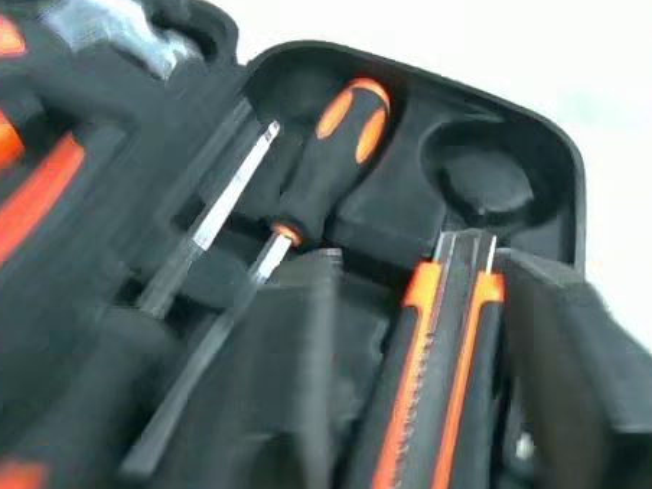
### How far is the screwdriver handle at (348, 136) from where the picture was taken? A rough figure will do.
About 21cm

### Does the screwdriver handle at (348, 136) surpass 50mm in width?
Nope

